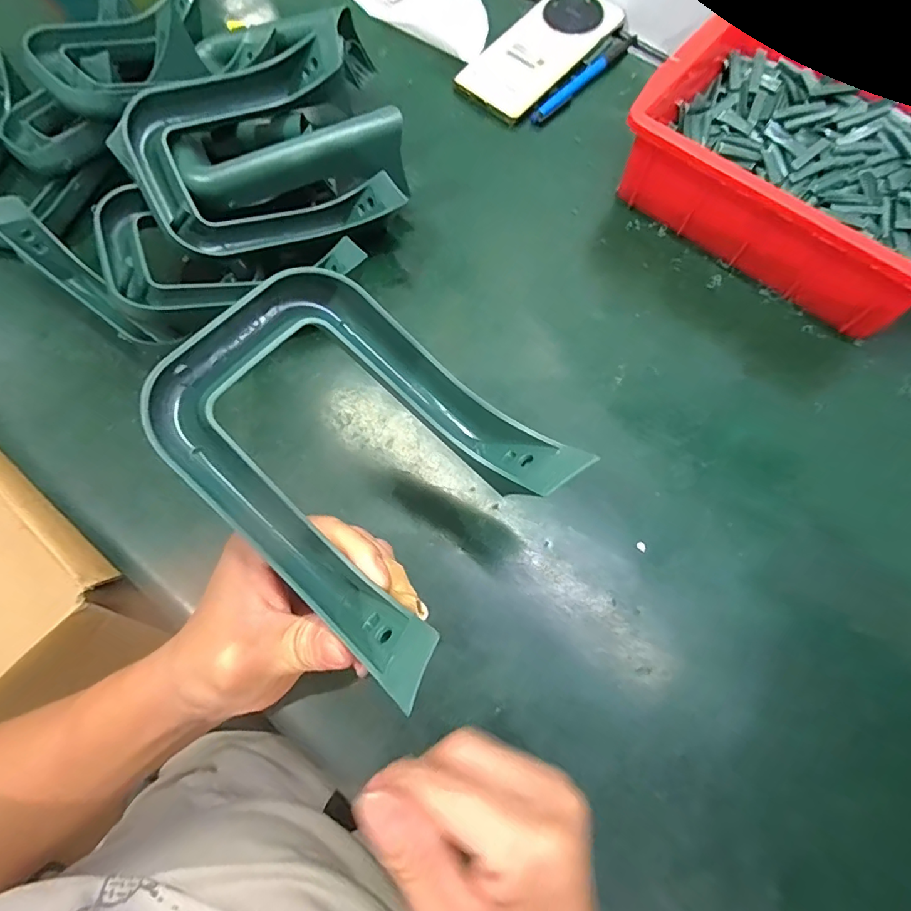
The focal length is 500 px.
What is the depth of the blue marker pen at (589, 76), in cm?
45.7
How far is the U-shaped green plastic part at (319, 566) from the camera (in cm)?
22.3
